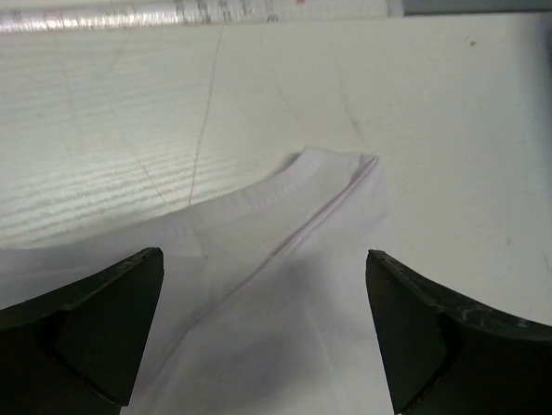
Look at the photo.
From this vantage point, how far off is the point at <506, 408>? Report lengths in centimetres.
6.1 centimetres

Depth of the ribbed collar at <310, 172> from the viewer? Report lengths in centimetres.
21.3 centimetres

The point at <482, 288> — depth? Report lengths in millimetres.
266 millimetres

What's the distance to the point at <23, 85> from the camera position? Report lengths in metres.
0.158 metres

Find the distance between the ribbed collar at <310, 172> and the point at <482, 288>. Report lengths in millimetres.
164 millimetres

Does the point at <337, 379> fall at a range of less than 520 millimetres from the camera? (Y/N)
Y

